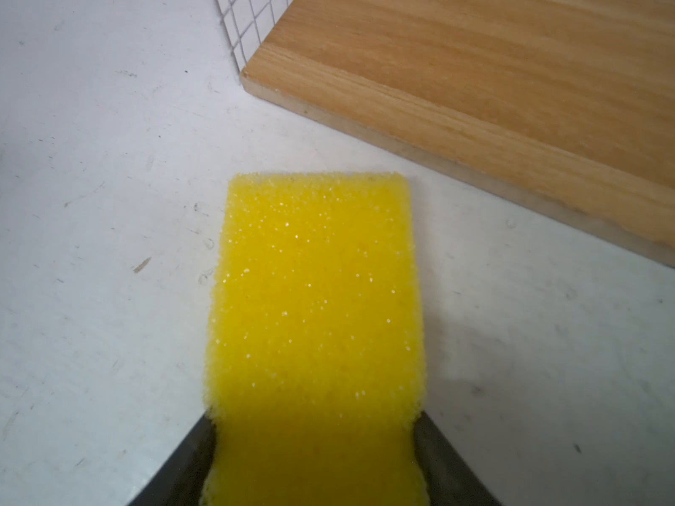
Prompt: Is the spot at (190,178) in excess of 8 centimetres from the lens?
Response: yes

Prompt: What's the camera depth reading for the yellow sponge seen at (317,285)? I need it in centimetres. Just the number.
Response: 9.1

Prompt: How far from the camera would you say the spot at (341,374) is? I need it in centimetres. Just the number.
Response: 8.4

